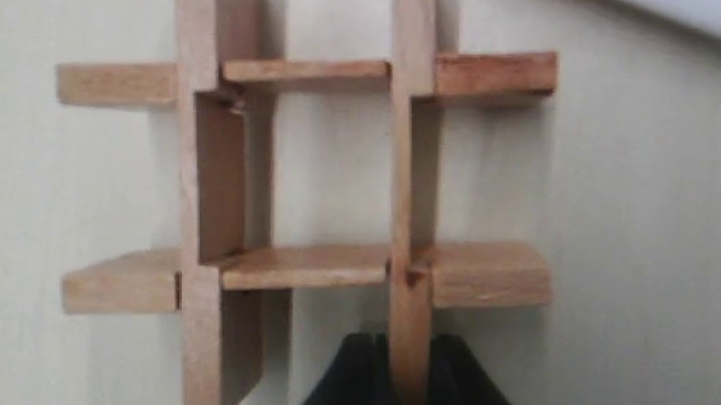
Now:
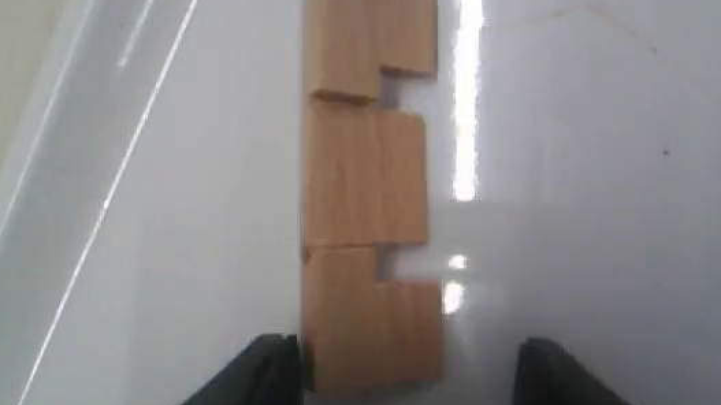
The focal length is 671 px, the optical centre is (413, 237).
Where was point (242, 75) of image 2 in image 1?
out of view
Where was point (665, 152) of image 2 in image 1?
out of view
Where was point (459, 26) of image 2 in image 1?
out of view
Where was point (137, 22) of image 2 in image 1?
out of view
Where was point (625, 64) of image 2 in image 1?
out of view
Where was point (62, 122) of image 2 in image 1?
out of view
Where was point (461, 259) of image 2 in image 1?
out of view
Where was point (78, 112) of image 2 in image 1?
out of view
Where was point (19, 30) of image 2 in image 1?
out of view
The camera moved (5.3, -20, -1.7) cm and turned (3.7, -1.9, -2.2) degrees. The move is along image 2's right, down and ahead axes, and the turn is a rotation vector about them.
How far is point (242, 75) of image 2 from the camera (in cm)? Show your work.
Same point in image 1: out of view, so can't triangulate
Depth ≈ 13.2 cm
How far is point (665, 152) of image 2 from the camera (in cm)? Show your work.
Same point in image 1: out of view, so can't triangulate
Depth ≈ 12.1 cm
